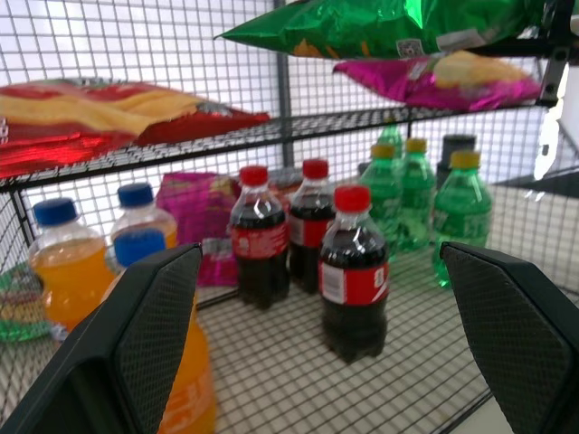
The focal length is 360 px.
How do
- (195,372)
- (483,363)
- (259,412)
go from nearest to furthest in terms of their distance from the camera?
1. (483,363)
2. (195,372)
3. (259,412)

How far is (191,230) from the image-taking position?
0.460 m

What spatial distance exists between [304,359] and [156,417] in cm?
27.0

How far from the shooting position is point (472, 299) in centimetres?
8.7

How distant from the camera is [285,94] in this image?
97.4 cm

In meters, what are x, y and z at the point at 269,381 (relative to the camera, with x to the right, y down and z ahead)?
(-0.016, 0.136, 0.301)

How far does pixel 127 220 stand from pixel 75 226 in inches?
1.51

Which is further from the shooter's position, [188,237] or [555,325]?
[188,237]

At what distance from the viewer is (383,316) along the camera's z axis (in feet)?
1.003

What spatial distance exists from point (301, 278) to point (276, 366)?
122 millimetres

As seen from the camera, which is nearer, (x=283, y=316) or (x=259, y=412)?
(x=259, y=412)

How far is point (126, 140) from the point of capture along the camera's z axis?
0.151 m

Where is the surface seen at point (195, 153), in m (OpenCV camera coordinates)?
(-0.049, -0.037, 0.190)

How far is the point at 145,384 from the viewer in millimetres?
66

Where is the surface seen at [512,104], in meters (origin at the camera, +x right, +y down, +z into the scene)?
(0.208, -0.109, 0.323)

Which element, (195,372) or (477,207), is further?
(477,207)

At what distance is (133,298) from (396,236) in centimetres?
43.0

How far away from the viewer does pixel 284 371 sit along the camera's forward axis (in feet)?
1.016

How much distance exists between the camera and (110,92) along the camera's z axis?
0.650 ft

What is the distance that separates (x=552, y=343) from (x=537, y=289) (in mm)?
12

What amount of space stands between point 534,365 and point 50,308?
0.328 m

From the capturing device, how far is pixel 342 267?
0.282 m

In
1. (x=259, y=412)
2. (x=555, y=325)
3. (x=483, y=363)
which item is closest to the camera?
(x=555, y=325)
